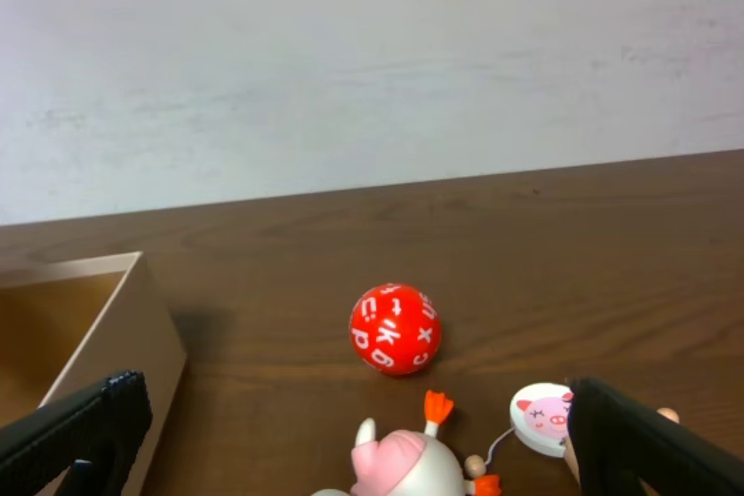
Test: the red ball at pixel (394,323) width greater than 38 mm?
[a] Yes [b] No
[a]
